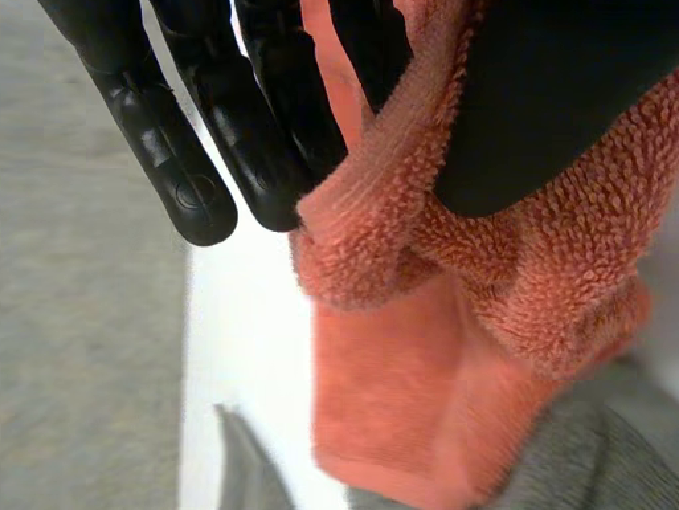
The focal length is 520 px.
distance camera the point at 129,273 61.4 centimetres.
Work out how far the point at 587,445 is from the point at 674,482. 2.7 centimetres.
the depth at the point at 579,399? 19.1 centimetres.
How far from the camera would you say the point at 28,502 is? 53.2 centimetres.
